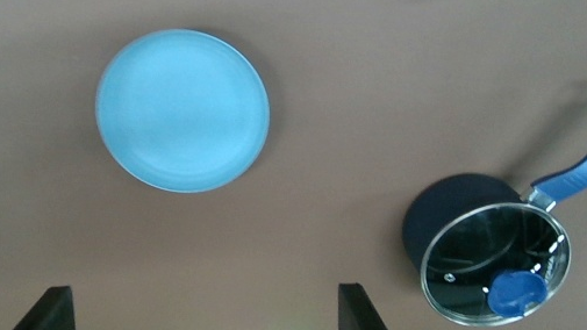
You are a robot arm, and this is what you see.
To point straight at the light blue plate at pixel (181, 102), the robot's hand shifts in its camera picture up.
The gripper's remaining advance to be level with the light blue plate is 38.8 cm.
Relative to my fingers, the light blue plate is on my left.
